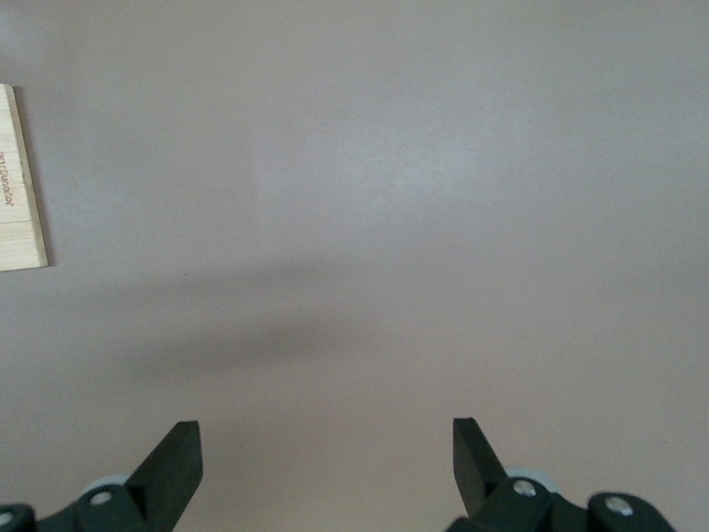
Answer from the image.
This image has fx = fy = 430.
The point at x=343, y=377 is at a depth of 625 millimeters.
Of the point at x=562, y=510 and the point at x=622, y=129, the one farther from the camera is the point at x=622, y=129.
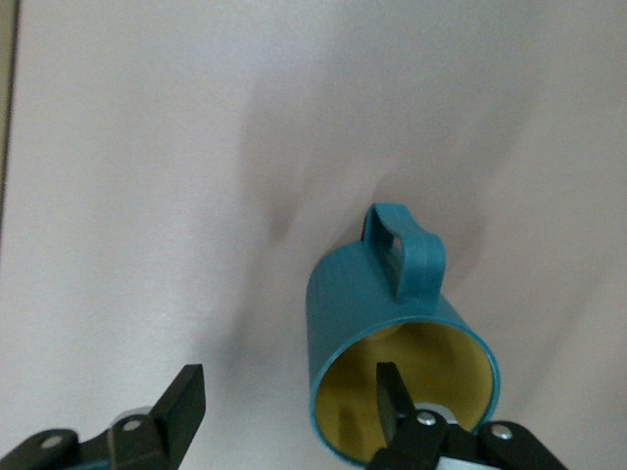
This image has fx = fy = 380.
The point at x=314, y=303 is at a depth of 193 millimeters.
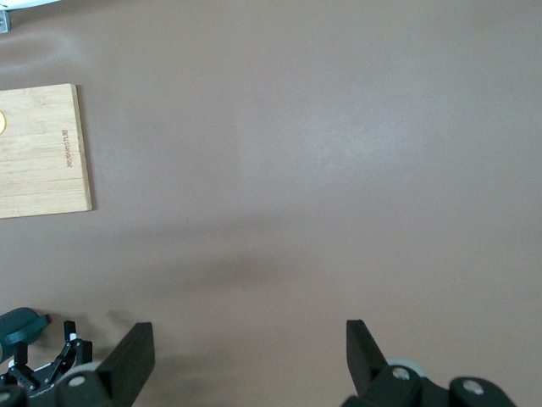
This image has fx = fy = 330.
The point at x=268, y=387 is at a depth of 646 millimeters.
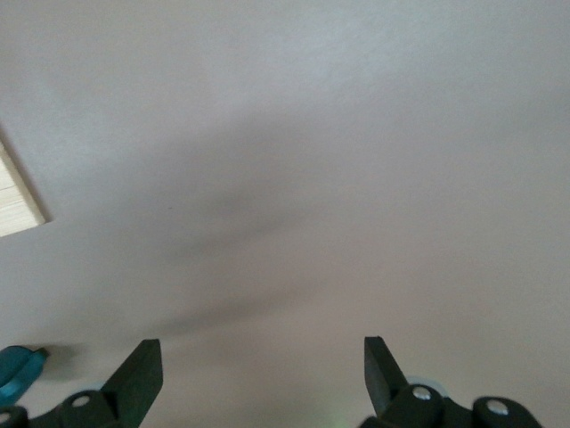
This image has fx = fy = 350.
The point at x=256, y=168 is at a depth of 474 millimeters.
